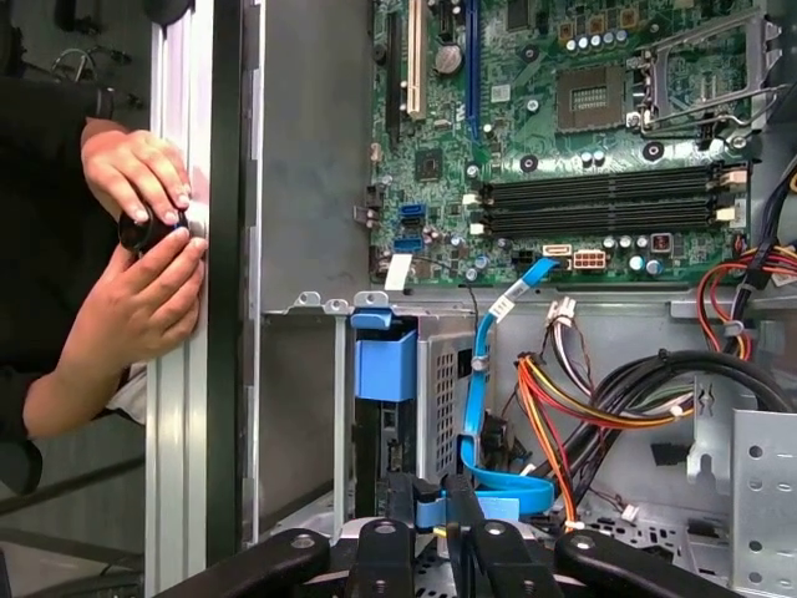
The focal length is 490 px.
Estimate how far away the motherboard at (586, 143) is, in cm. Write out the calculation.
Physical span ≈ 24.3 cm
Endpoints: (371, 143), (755, 143)
Span in the image = 755 - 371 = 384 px
Distance from the camera = focal length × physical span / span in the image = 490 × 24.3 / 384 = 31.0 cm
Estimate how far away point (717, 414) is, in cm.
24.5
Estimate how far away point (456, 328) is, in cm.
26.7
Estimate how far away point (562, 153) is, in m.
0.32
